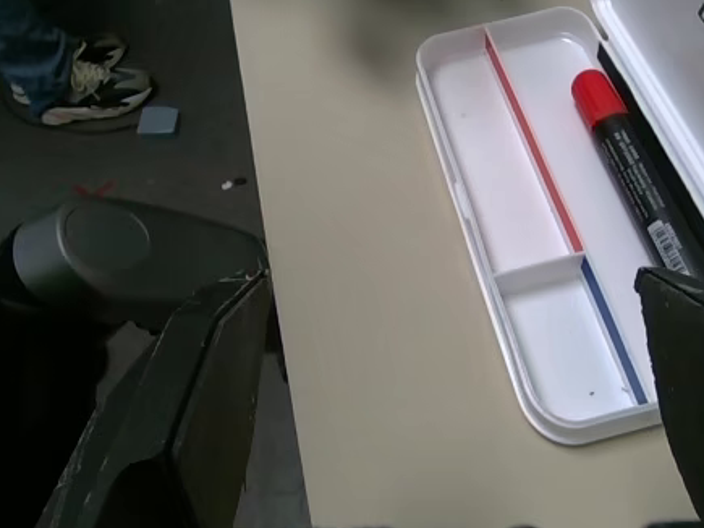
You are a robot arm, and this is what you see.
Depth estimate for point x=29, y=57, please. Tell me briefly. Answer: Maybe 133.2cm.
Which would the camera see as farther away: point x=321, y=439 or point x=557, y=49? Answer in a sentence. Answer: My answer is point x=557, y=49.
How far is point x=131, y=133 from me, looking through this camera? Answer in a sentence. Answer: It's roughly 140.9cm from the lens.
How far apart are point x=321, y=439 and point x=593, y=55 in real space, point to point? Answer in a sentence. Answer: That's roughly 21.3cm.
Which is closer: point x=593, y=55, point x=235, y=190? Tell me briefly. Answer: Point x=593, y=55, I think.
